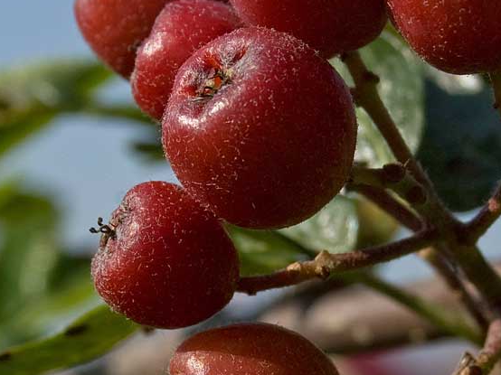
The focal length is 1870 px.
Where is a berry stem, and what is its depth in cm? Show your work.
Pixel: (337, 262)
Edges: (238, 288), (438, 236)
Size in the image = sqrt((438 - 238)^2 + (288 - 236)^2) = 207 px
Real size: about 1.5 cm
Distance = focal length * real size / size in the image = 1870 * 1.5 / 207 = 13.6 cm
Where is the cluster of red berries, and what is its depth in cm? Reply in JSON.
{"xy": [303, 109], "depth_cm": 12.4}
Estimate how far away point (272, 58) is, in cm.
12.3
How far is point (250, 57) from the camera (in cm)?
12.3
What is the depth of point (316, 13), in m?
0.131
